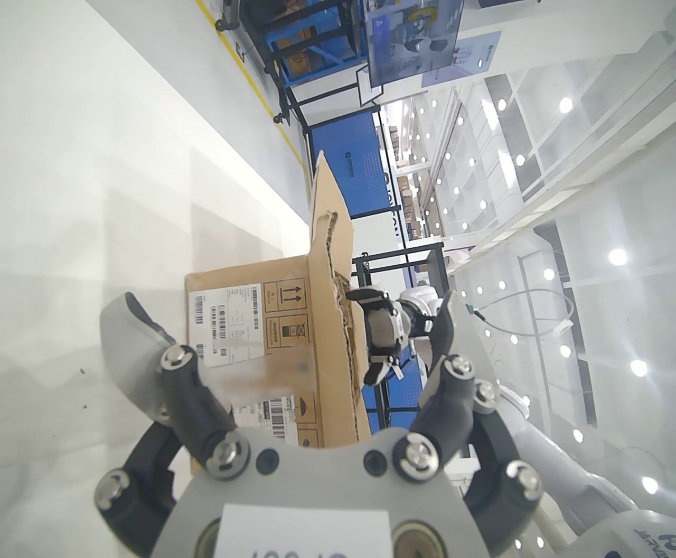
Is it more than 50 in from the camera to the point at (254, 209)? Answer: no
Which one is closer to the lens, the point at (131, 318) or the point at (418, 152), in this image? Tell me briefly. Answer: The point at (131, 318), it seems.
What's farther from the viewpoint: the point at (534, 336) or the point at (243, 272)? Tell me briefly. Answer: The point at (534, 336) is further away.
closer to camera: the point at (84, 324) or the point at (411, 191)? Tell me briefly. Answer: Should be the point at (84, 324).
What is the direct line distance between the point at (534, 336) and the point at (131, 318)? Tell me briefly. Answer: That's roughly 236.4 in.
